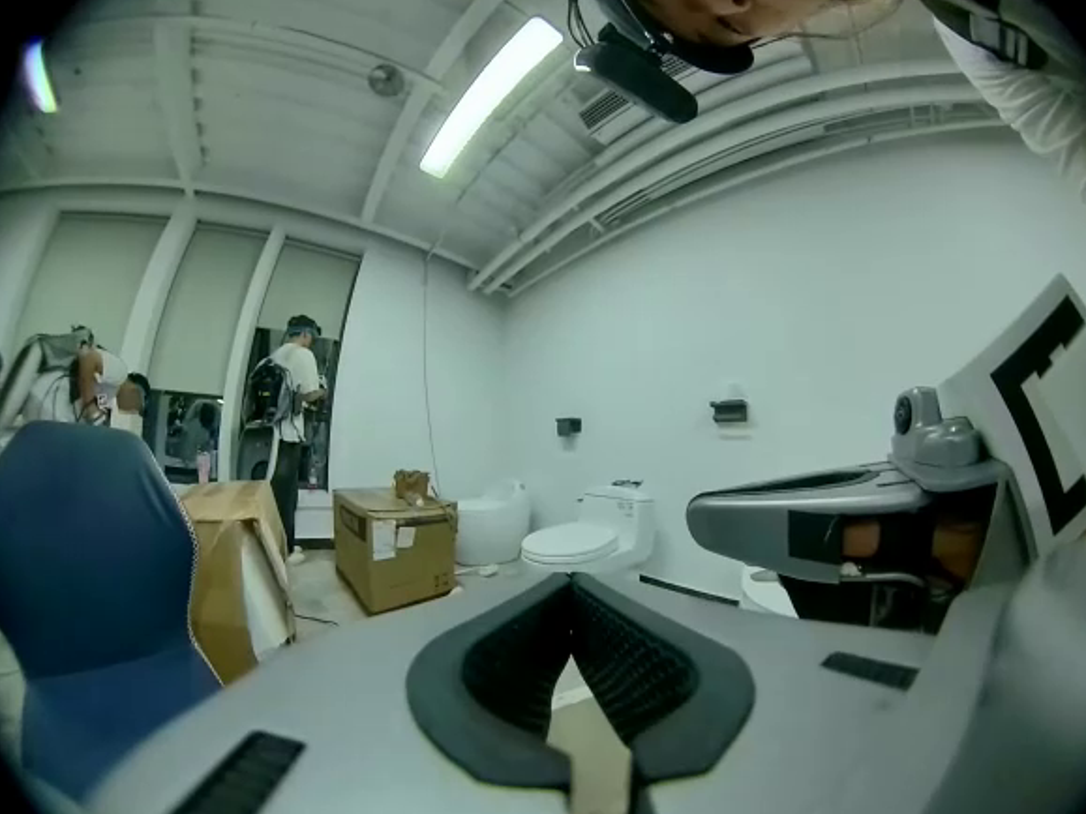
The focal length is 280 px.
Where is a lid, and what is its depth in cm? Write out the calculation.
Pixel: (573, 542)
Opposite edges: (524, 542), (616, 542)
Span in the image = 616 - 524 = 92 px
True span: about 42.5 cm
Distance from the camera = focal length * true span / span in the image = 280 * 42.5 / 92 = 129.3 cm
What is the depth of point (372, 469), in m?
2.162
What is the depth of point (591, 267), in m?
2.204
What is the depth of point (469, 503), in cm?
209.7
